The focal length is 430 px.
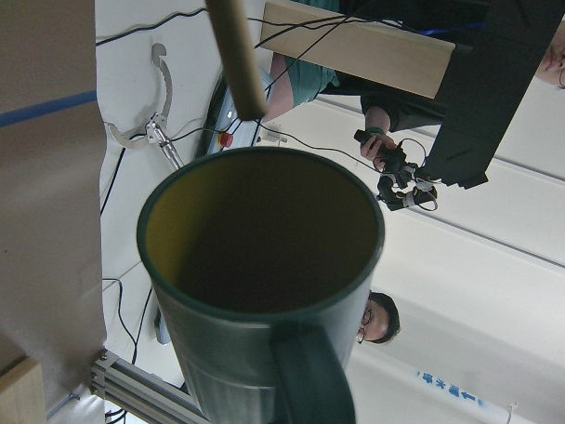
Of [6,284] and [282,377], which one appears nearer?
[282,377]

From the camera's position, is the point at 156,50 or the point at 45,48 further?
the point at 156,50

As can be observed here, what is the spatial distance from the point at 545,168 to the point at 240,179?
221.6cm

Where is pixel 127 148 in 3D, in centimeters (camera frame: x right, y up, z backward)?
(-23.6, 9.7, -66.1)

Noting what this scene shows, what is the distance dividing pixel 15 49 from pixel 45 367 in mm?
357

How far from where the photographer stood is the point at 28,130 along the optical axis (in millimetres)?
361

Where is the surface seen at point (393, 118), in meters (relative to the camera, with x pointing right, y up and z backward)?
(0.350, 0.295, -1.368)

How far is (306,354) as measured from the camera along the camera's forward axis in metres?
0.102

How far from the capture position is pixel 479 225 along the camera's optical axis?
7.114 feet

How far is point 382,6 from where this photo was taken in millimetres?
1216

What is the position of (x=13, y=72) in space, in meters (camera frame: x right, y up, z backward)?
(-0.205, 0.106, -0.329)

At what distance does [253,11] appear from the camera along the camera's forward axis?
0.878 m

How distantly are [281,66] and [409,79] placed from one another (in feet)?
1.069

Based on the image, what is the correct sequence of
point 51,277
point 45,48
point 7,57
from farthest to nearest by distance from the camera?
point 51,277 → point 45,48 → point 7,57

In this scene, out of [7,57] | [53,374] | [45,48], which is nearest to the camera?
[7,57]

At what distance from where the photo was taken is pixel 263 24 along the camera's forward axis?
0.925m

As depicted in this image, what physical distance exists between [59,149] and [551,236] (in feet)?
7.332

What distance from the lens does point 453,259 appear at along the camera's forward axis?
7.408 feet

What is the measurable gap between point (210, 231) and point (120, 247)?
628 mm

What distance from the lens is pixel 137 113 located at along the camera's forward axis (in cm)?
65.4

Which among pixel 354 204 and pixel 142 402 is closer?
pixel 354 204

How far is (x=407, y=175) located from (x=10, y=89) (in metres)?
0.925

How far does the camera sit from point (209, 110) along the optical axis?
0.858 m
